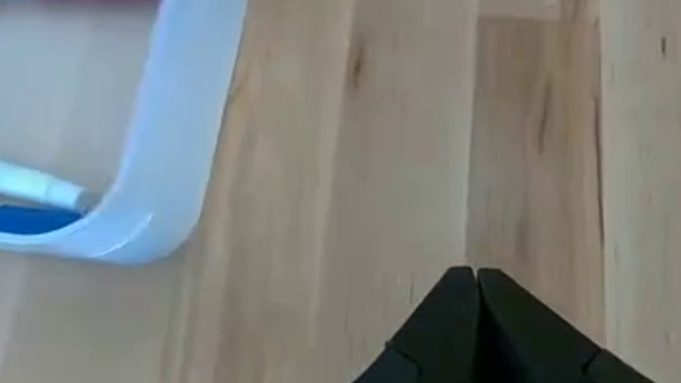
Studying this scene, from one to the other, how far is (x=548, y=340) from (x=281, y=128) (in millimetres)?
148

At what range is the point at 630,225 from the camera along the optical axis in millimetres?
186

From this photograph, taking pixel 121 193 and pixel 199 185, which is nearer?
pixel 121 193

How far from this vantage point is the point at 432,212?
0.195 metres

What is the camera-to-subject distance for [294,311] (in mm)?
191

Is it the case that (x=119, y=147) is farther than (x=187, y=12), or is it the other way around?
(x=119, y=147)

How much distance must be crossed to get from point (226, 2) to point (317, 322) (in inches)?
4.02

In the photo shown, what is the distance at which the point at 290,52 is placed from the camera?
21.8 cm

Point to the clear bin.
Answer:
[185, 73]

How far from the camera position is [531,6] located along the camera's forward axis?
21.4 cm

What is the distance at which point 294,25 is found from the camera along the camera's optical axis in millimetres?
221

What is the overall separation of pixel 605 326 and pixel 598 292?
1.1cm

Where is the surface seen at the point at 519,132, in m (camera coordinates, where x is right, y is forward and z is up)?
(0.060, 0.200, 0.020)

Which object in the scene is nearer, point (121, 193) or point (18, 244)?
point (121, 193)

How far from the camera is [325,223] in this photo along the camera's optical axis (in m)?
0.198

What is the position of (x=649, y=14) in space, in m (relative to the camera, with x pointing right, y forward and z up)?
(0.111, 0.208, 0.064)

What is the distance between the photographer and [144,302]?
197 mm

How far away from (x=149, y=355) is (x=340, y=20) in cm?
12.6
